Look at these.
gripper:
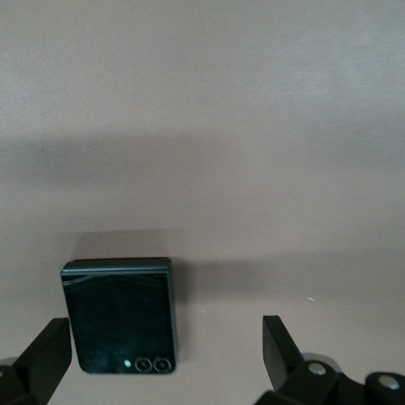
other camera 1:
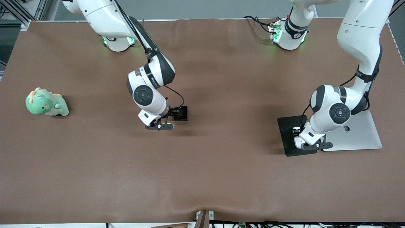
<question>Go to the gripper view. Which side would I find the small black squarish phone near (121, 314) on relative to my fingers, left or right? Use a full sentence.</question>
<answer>With the gripper as reference, the small black squarish phone near (121, 314) sits to the left.</answer>
